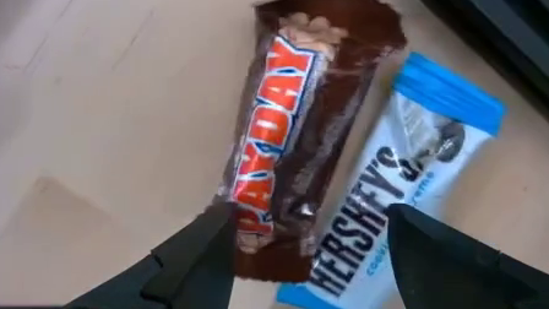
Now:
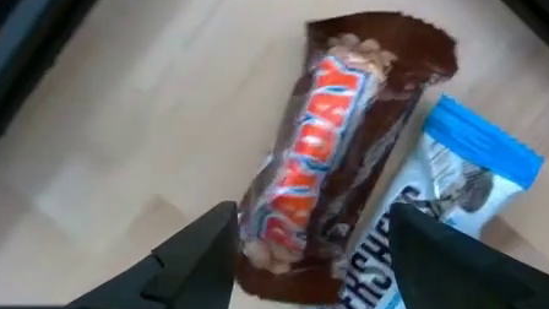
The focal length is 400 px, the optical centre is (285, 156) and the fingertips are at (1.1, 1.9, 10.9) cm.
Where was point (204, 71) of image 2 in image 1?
[84, 43]
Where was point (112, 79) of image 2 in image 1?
out of view
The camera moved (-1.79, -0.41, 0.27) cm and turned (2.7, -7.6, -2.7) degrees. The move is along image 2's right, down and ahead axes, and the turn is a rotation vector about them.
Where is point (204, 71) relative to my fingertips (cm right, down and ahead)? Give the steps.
Match in image 1: (84, 43)
Lens distortion: small
Corrected for the turn = (84, 43) rotated by (-2.7, 7.6, 2.7) degrees = (153, 61)
Shift in x = 153 - 204 = -51 px
Pixels from centre = 153 - 285 = -132 px
Depth = (focal length * move right - pixels from centre * move ahead) / shift = (400 * (-1.79) - (-132) * 0.27) / (-51) = (-716 - (-35.64)) / (-51) = -680.36 / (-51) = 13.3 cm
Right of the camera = (x - centre x) * depth / focal length = (204 - 285) * 13.3 / 400 = -2.7 cm
Down from the camera = (y - centre y) * depth / focal length = (71 - 156) * 13.3 / 400 = -2.8 cm
From the fingertips = (right, down, depth) - fingertips = (-2.7, -2.8, 13.3) - (1.1, 1.9, 10.9) = (-3.8, -4.7, 2.4) cm
Is that point where the fingertips would close? no
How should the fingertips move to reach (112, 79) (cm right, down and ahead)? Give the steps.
Match in image 1: out of view, so can't triangulate
Depth by eye ~ 13.0 cm
Right of the camera = (x - centre x) * depth / focal length = (112 - 285) * 13.0 / 400 = -5.6 cm
Down from the camera = (y - centre y) * depth / focal length = (79 - 156) * 13.0 / 400 = -2.5 cm
From the fingertips = (right, down, depth) - fingertips = (-5.6, -2.5, 13.0) - (1.1, 1.9, 10.9) = (-6.7, -4.4, 2.1) cm
Is that point where the fingertips would close? no
